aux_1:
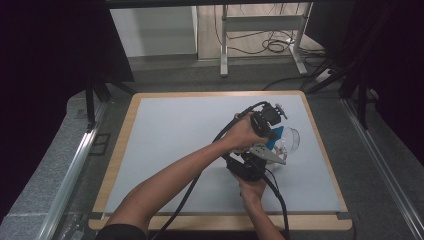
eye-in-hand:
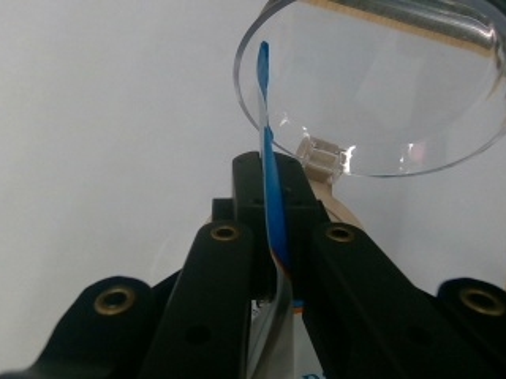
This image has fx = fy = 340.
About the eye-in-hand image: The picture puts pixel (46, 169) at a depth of 24 cm.
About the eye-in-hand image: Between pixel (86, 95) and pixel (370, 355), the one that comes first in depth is pixel (370, 355).
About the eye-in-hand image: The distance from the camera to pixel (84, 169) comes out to 25 cm.
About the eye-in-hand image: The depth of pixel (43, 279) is 23 cm.
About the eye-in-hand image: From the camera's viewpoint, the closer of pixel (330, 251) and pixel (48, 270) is pixel (330, 251).
